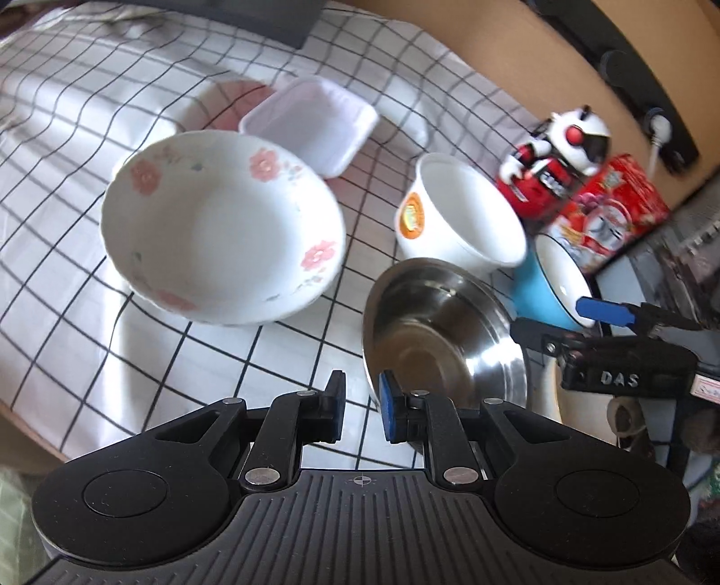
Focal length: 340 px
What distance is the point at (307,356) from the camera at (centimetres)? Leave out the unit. 24.6
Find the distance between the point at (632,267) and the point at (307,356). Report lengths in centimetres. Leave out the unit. 59.3
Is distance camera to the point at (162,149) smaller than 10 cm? no
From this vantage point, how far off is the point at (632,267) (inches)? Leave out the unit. 18.6
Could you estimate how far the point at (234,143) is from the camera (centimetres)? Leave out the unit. 26.7
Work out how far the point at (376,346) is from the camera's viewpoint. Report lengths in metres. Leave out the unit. 0.269
